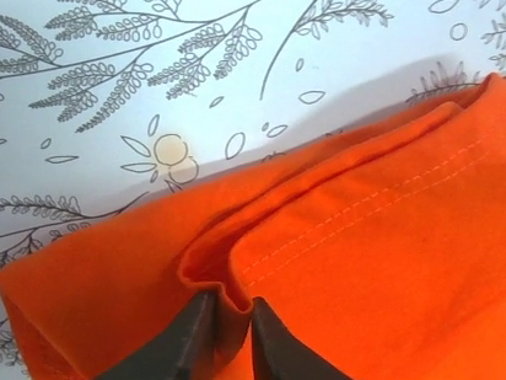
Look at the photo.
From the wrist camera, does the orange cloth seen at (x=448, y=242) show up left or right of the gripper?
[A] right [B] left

[A] right

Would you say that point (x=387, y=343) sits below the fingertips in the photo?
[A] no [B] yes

[B] yes

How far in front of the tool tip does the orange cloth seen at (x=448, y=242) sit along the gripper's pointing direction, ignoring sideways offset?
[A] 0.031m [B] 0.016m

[A] 0.031m

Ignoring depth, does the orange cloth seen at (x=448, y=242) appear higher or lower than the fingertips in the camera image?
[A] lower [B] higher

[B] higher

